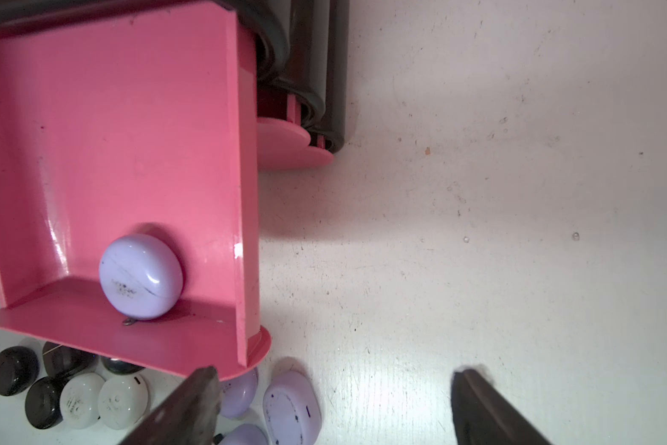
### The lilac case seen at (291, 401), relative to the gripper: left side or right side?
Left.

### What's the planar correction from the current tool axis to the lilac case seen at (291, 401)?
Left by 4.3 centimeters, down by 14.1 centimeters.

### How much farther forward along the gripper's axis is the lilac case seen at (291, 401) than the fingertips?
8.7 centimeters.

